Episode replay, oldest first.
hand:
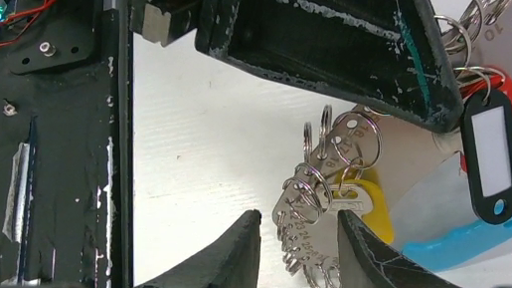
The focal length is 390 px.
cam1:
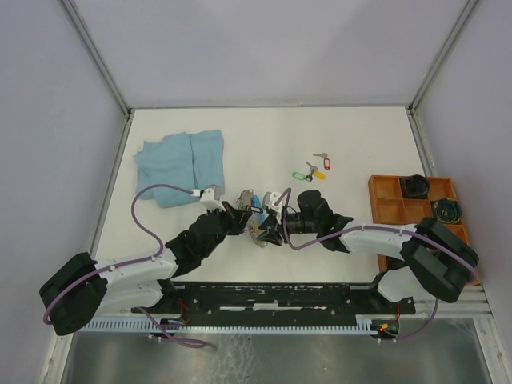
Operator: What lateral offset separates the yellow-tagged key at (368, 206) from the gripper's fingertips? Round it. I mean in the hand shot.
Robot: Right 3cm
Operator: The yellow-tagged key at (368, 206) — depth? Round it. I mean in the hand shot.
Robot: 16cm
